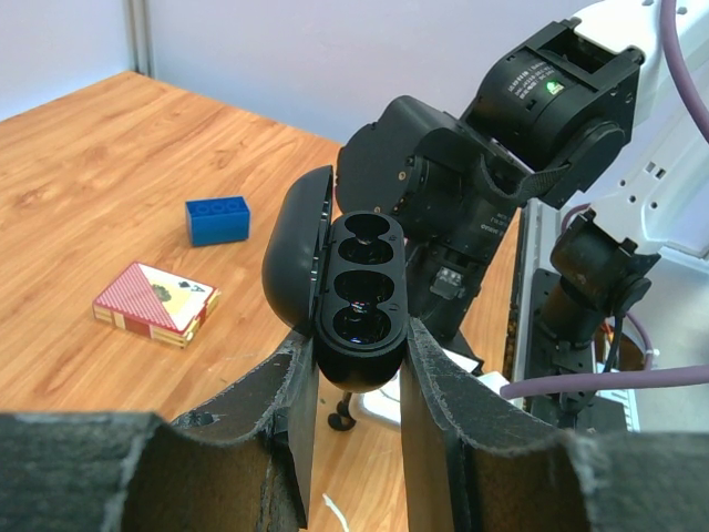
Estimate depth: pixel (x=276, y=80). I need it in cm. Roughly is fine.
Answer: 82 centimetres
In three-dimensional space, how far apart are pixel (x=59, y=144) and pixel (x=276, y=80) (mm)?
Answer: 351 millimetres
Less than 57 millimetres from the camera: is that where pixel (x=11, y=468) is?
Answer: Yes
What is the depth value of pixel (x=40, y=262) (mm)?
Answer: 479 millimetres
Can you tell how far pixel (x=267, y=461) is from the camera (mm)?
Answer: 56 millimetres
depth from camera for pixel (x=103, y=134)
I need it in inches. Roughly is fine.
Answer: 27 inches
